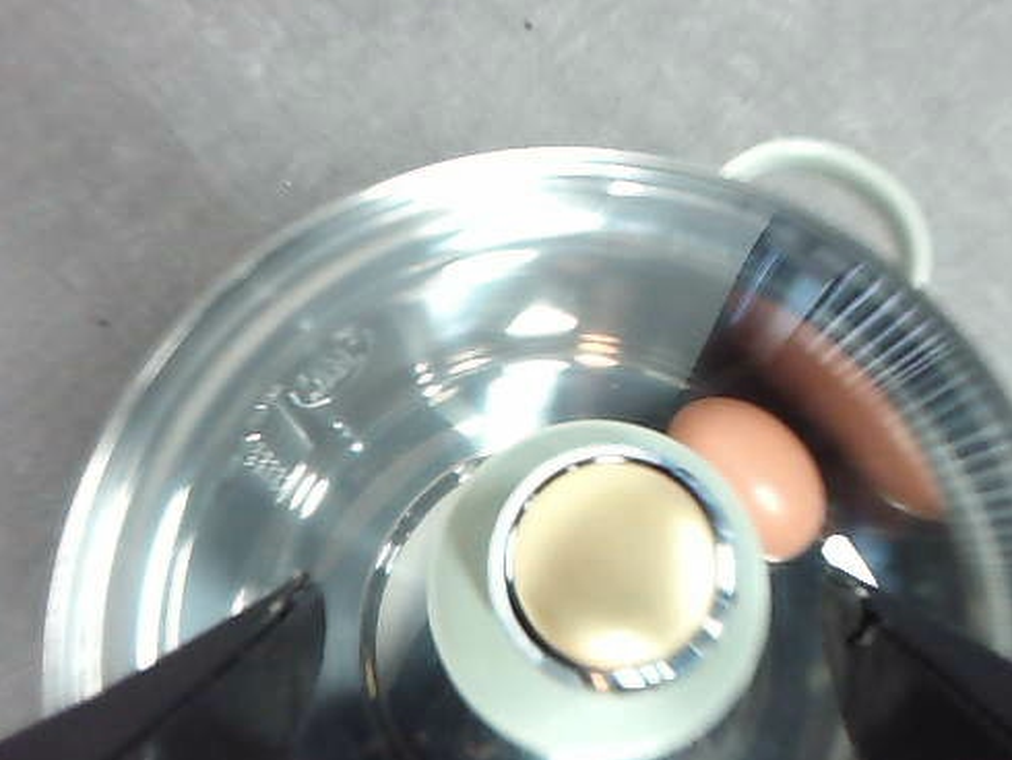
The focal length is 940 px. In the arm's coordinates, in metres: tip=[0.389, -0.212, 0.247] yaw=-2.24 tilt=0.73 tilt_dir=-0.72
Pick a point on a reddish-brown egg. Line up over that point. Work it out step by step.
Reddish-brown egg: at (754, 469)
Going straight down, the gripper lands at: (564, 640)
Gap right in the image ≈ 0.062 m
Gap up in the image ≈ 0.065 m
Image right, in the arm's axes = (cos(yaw), sin(yaw)) = (cos(-2.24), sin(-2.24)) = (-0.620, -0.784)
Image up, in the arm's axes = (-sin(yaw), cos(yaw)) = (0.784, -0.620)
Move = gap right * image right + gap up * image up = 0.062 * (-0.620, -0.784) + 0.065 * (0.784, -0.620) = (0.013, -0.089) m
New position = tip + move = (0.389, -0.212) + (0.013, -0.089) = (0.402, -0.301) m
Length of the move = sqrt(0.013^2 + (-0.089)^2) = 0.090 m
Lined up already (within 0.02 m)? 0.090 >= 0.02, so no
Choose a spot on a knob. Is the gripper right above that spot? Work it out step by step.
Knob: at (610, 585)
Going straight down, the gripper lands at: (564, 640)
Gap right in the image ≈ 0.008 m
Gap up in the image ≈ 0.009 m
Image right, in the arm's axes = (cos(yaw), sin(yaw)) = (cos(-2.24), sin(-2.24)) = (-0.620, -0.784)
Image up, in the arm's axes = (-sin(yaw), cos(yaw)) = (0.784, -0.620)
Move = gap right * image right + gap up * image up = 0.008 * (-0.620, -0.784) + 0.009 * (0.784, -0.620) = (0.002, -0.012) m
New position = tip + move = (0.389, -0.212) + (0.002, -0.012) = (0.391, -0.224) m
Length of the move = sqrt(0.002^2 + (-0.012)^2) = 0.012 m
Lined up (within 0.02 m)? 0.012 < 0.02, so yes
